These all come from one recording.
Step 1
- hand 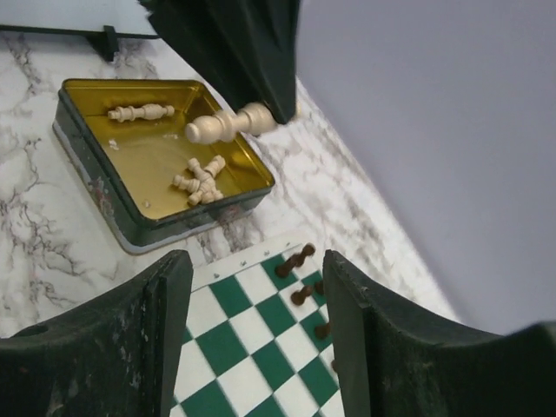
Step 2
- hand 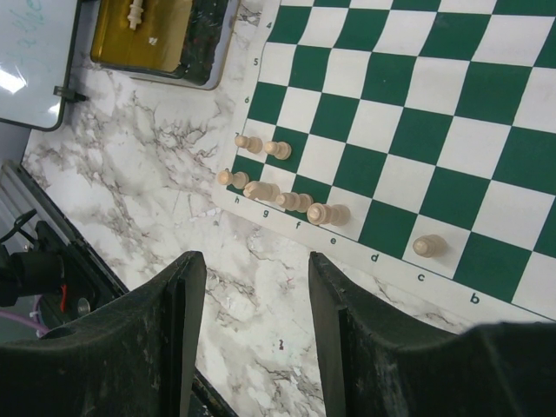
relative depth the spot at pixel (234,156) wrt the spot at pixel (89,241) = -14.2cm.
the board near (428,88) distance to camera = 28.0cm.
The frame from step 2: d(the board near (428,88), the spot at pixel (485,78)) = 3.7cm.
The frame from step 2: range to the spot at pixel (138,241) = 46.2cm.
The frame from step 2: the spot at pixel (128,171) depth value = 48.0cm.
